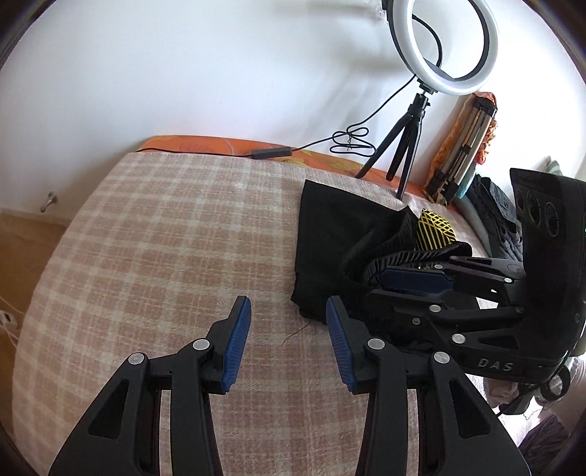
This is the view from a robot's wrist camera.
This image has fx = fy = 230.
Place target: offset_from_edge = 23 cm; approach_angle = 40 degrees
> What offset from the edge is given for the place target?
The offset from the edge is given as 23 cm.
> Find the depth of the small tripod at column 403, row 147. (in centimetres) Roughly is fine.
37 cm.
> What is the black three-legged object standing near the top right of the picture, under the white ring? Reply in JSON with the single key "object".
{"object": "tripod"}
> between point column 345, row 133 and point column 347, row 154 which is further from camera
Point column 347, row 154.
> Pick the nearer of point column 344, row 170 and the point at column 165, row 238.
The point at column 165, row 238.
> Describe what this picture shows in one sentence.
A black gripper with blue-tipped fingers reaches over a light wood-grain tabletop where dark cloth lies in a heap, with a ring light on a stand behind it and a white wall in the background.
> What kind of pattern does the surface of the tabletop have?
A light wood grain
